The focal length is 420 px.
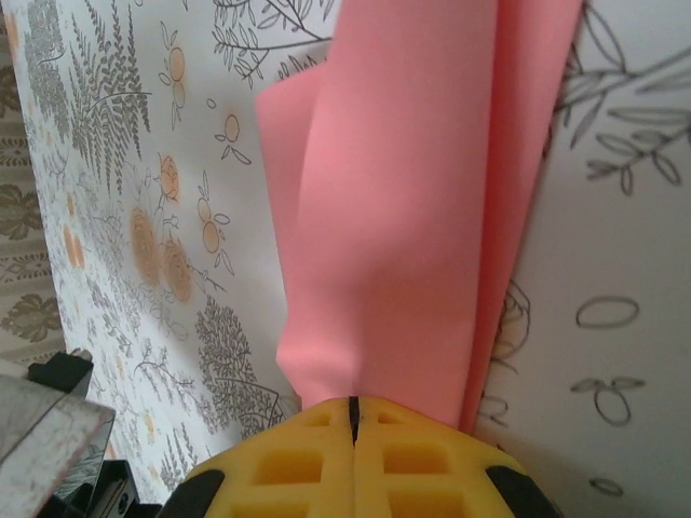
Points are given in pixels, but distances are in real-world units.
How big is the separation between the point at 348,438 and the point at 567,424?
0.036 meters

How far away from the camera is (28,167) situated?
0.503m

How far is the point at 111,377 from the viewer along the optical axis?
336 millimetres

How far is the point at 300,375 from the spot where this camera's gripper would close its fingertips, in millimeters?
18

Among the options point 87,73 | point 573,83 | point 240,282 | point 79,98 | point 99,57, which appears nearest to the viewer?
point 573,83

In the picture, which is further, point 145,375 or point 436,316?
point 145,375

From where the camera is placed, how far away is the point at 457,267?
7.0 centimetres

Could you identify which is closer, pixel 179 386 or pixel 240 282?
pixel 240 282

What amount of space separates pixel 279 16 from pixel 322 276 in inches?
2.53

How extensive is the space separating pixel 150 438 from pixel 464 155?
0.292m

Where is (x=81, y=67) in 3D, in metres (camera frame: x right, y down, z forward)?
(-0.152, -0.109, 0.237)

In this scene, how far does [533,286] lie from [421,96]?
35mm

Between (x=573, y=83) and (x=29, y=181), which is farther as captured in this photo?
(x=29, y=181)

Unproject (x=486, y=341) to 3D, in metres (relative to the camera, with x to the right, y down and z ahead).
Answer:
(0.024, 0.014, 0.072)

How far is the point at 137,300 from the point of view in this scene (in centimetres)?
23.8

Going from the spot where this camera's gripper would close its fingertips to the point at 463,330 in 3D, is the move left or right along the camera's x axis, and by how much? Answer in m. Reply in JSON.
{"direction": "right", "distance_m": 0.019}

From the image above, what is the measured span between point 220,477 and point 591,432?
0.185 feet

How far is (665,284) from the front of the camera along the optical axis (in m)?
0.053

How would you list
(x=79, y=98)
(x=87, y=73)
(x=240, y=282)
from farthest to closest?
1. (x=79, y=98)
2. (x=87, y=73)
3. (x=240, y=282)

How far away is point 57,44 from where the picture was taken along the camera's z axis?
0.269 metres

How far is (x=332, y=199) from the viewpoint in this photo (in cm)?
8.2

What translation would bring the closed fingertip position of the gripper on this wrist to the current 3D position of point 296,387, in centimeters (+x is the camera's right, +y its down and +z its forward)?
(-1.5, -0.2, 1.6)

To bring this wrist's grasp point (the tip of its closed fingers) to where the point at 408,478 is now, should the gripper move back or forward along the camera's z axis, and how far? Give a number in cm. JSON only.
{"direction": "back", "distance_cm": 3.2}

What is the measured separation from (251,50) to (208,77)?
0.085 feet

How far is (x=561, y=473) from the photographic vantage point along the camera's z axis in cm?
6.9

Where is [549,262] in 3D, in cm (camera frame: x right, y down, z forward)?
(3.1, 0.1, 6.4)

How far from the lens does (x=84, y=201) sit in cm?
29.2
